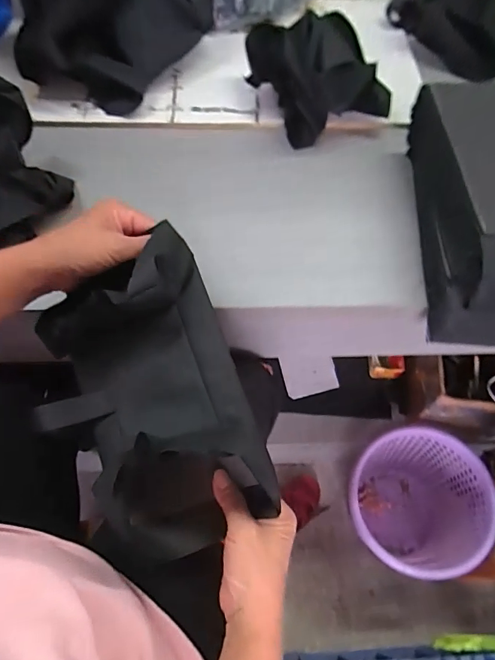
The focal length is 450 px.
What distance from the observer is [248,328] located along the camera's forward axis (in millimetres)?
521

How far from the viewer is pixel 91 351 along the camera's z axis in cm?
41.0

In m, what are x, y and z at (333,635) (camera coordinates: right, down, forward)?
(0.191, 0.681, 0.931)

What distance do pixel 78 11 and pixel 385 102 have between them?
406 mm

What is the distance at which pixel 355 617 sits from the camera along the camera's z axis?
93.9 cm

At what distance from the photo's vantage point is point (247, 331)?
1.737ft

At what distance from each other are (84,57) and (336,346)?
0.475 metres

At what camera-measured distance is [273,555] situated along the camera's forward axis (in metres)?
0.345

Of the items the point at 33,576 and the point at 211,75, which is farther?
the point at 211,75

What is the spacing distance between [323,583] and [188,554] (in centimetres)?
77.1

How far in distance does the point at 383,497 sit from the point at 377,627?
0.285m

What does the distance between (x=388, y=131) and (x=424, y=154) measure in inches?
3.88

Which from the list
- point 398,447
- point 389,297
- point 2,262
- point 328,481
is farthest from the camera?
point 328,481

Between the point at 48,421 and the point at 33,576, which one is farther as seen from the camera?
the point at 48,421

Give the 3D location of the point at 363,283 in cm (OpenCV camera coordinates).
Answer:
(13.1, -5.0, 50.5)

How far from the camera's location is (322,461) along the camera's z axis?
1117 mm

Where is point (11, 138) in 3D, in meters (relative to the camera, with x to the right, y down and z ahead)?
(-0.248, -0.199, 0.504)

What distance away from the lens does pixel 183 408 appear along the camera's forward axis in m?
0.397

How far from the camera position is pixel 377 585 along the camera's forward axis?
3.170 ft

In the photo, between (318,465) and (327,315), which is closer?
(327,315)

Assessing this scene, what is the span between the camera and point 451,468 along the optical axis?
912 mm

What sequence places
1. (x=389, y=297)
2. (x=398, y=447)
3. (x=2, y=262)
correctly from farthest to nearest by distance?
(x=398, y=447)
(x=389, y=297)
(x=2, y=262)

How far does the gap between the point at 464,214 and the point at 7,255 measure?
431 millimetres
